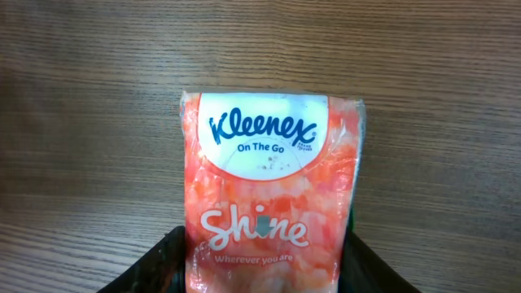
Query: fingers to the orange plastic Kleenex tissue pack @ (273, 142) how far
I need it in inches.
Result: approximately 1.7 in
